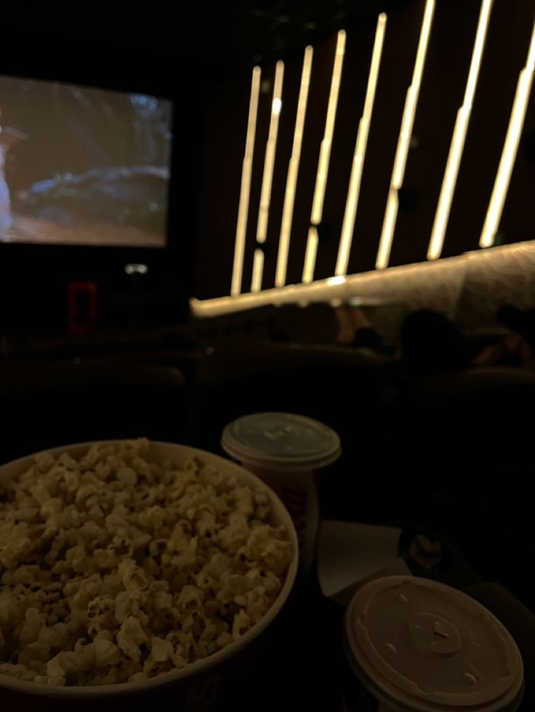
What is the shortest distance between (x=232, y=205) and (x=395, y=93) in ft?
6.65

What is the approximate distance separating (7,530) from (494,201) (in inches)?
95.8

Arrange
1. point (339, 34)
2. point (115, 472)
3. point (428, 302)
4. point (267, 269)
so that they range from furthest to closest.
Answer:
point (267, 269) → point (339, 34) → point (428, 302) → point (115, 472)

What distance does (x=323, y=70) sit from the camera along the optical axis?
3789 mm

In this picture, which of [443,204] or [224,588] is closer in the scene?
[224,588]

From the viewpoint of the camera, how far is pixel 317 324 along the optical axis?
2402 millimetres

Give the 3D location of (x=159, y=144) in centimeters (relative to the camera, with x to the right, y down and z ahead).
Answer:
(-99, -194, 486)

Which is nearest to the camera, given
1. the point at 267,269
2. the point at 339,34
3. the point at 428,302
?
the point at 428,302

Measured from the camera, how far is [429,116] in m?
2.90

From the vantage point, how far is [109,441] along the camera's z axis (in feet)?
2.09

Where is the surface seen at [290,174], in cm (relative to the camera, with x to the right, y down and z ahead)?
(18, -144, 420)

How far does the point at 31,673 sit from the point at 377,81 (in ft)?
11.8

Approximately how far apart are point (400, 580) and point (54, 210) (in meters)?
4.75

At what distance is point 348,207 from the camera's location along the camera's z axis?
11.9ft

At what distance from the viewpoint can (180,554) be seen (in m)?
0.50

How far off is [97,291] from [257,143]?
1898 mm

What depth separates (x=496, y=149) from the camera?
241cm

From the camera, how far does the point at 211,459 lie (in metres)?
0.62

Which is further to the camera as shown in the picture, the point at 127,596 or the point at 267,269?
the point at 267,269

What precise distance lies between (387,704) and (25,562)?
0.32m

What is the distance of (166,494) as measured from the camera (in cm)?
58

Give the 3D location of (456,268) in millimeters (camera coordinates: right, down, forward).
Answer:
(851, -392, 2383)

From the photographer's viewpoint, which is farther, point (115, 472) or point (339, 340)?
point (339, 340)
